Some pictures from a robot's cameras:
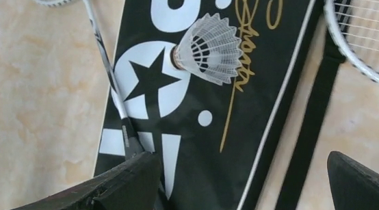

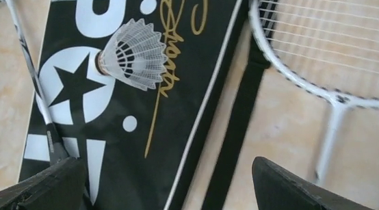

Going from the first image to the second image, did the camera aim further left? No.
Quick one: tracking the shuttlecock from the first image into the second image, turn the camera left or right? Left.
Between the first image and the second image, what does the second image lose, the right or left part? Left.
